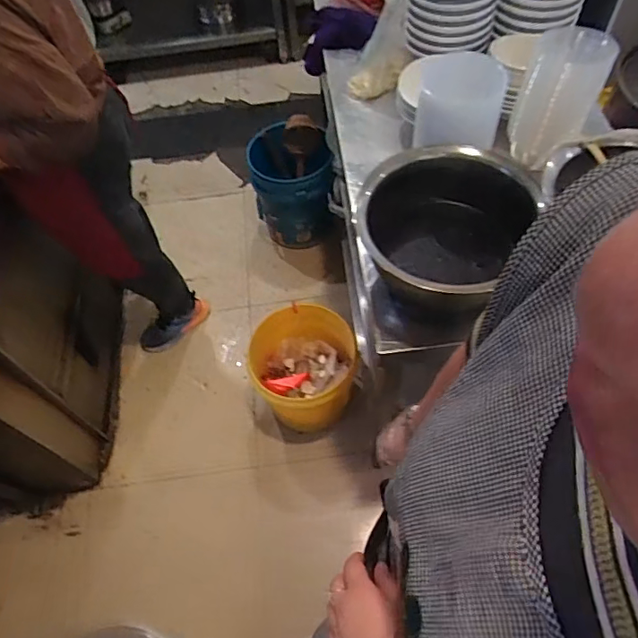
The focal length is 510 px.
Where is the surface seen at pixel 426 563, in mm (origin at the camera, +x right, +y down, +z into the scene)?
(68, 155, 325)

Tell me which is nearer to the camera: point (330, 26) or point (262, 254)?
point (330, 26)

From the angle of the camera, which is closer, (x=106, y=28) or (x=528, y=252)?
(x=528, y=252)

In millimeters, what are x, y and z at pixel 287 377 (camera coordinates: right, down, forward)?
(-89, 163, 1432)

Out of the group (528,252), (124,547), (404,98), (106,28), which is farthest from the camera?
(106,28)

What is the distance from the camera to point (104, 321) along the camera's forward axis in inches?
61.95

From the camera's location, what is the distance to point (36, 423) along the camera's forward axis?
4.168ft

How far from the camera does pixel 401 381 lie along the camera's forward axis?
138.0cm

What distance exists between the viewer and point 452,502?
1.044ft

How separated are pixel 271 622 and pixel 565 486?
48.57 inches

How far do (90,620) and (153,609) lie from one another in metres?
0.150

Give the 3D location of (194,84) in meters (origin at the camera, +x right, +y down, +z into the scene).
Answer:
(-0.560, -1.058, 2.322)

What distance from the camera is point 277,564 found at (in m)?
1.320

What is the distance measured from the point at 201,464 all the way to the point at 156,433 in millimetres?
186

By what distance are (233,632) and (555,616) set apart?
1234mm

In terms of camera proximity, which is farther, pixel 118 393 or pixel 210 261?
pixel 210 261

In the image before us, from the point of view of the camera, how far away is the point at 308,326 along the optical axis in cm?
145.6

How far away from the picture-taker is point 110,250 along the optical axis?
1.325 metres

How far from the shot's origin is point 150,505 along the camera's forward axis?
57.41 inches

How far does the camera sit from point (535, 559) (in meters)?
0.256

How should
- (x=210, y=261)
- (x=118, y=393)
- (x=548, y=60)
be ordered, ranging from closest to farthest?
(x=548, y=60)
(x=118, y=393)
(x=210, y=261)

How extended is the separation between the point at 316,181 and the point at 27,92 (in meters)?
0.895

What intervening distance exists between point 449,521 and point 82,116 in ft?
2.813
